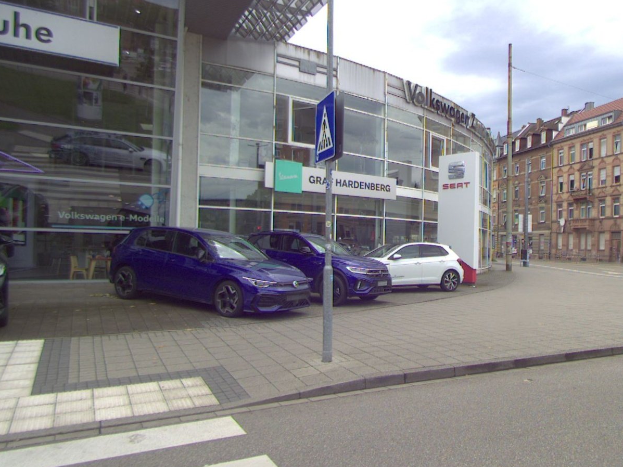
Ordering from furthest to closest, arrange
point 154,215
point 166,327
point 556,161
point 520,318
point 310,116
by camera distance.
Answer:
point 556,161 → point 154,215 → point 520,318 → point 166,327 → point 310,116

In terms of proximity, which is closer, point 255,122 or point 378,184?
point 378,184

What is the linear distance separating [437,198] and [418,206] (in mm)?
978

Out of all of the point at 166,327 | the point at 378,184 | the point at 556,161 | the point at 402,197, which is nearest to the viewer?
the point at 166,327

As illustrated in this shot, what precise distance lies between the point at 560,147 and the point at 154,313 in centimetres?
6383

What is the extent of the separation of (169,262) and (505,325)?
20.2ft

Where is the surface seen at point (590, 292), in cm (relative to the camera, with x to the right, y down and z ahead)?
(858, 175, 1474)

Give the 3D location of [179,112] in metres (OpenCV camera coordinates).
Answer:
(-3.58, -3.22, 14.82)

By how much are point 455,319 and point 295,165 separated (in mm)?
8334

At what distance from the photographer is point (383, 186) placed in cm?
1783

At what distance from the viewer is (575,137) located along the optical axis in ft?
193

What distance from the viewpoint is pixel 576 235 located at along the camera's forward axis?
58.5m

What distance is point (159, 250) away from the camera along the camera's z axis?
10.2 m

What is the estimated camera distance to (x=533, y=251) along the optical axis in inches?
2617

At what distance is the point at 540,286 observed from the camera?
646 inches

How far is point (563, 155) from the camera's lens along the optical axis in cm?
6086

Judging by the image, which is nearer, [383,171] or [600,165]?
[383,171]

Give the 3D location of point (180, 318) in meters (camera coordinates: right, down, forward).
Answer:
(-2.11, 1.33, 8.78)

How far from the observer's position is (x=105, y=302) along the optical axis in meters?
10.1

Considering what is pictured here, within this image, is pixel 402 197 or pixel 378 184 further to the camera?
pixel 402 197

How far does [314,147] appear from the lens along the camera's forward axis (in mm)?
6378

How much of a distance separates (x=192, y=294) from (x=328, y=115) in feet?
16.1

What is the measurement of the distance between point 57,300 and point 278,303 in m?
4.11
